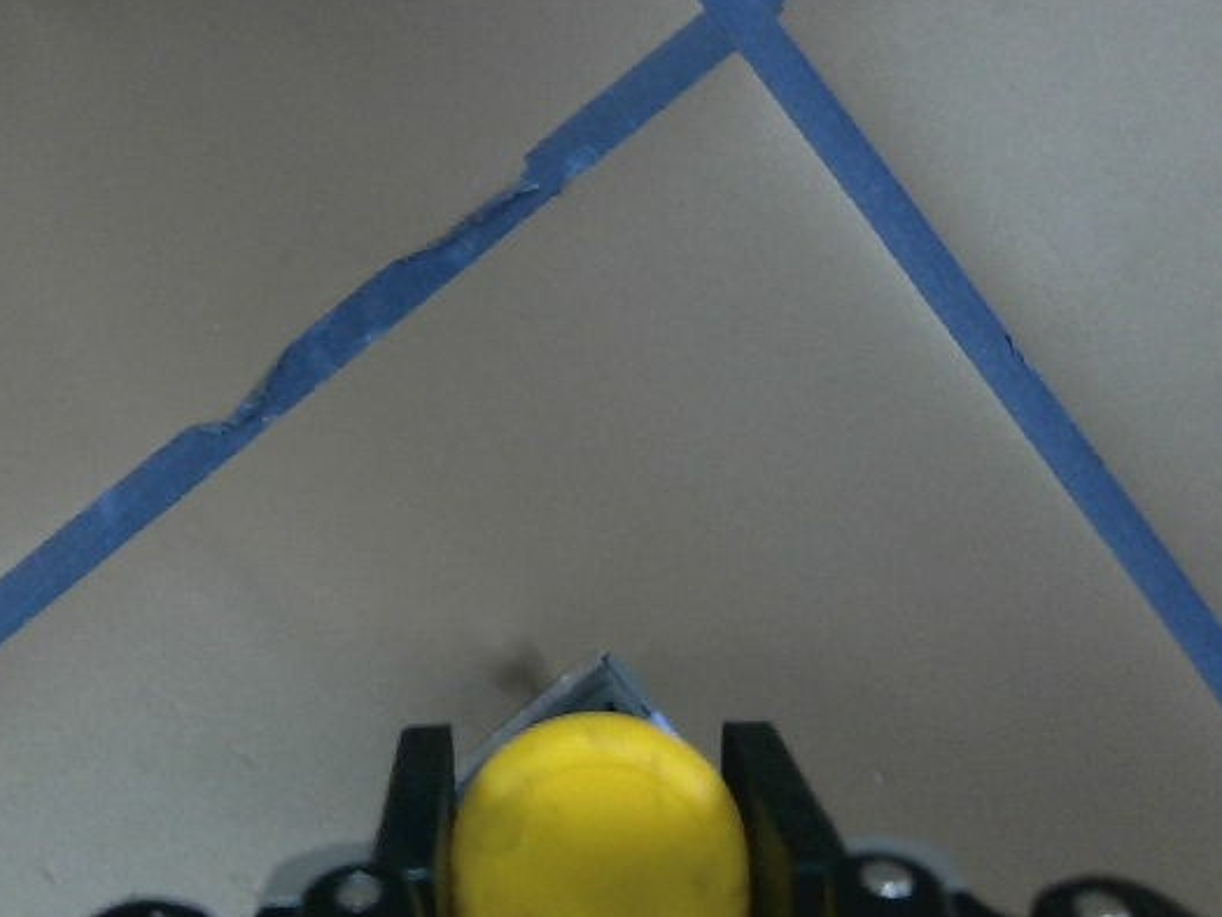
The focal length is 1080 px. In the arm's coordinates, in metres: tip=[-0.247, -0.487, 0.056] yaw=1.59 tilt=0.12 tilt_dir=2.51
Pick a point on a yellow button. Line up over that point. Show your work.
Yellow button: pixel (595, 866)
Going straight down, the gripper lands at: (586, 789)
Offset right in the image: about -0.003 m
Offset up in the image: about 0.001 m
Image right, in the arm's axes = (cos(yaw), sin(yaw)) = (cos(1.59), sin(1.59)) = (-0.019, 1.000)
Image up, in the arm's axes = (-sin(yaw), cos(yaw)) = (-1.000, -0.019)
Move = offset right * image right + offset up * image up = -0.003 * (-0.019, 1.000) + 0.001 * (-1.000, -0.019) = (-0.001, -0.003) m
New position = tip + move = (-0.247, -0.487) + (-0.001, -0.003) = (-0.248, -0.490) m
Distance to move = sqrt((-0.001)^2 + (-0.003)^2) = 0.003 m
Lined up before the move (within 0.02 m)? 0.003 < 0.02, so yes
